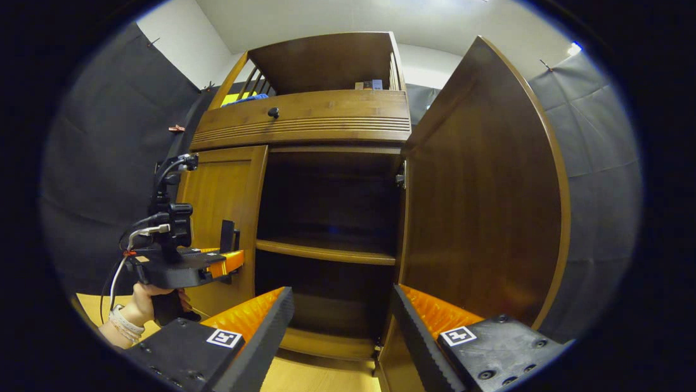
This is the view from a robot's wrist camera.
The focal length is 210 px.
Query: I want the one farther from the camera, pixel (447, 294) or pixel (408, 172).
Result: pixel (408, 172)
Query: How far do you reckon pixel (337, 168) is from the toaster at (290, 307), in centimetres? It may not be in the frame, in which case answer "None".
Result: None
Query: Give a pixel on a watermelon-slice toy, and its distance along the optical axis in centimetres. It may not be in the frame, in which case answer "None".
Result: None
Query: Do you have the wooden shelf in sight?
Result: yes
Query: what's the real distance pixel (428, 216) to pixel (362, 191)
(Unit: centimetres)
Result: 47.3 cm
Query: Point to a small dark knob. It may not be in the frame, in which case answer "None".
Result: (274, 113)
